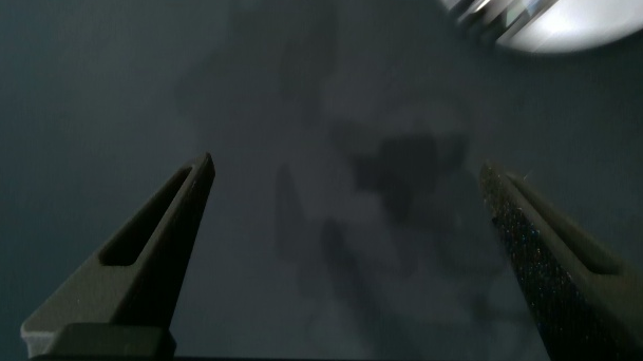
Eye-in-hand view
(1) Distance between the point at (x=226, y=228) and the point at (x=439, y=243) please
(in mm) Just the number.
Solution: 133
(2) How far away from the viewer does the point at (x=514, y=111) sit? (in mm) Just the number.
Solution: 188
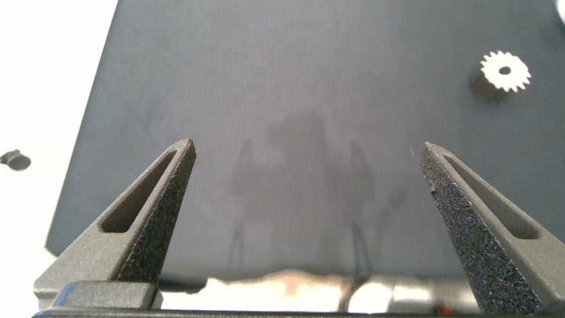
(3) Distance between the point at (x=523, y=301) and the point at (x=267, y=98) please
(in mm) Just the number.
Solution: 273
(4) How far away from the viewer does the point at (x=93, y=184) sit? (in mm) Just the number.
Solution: 288
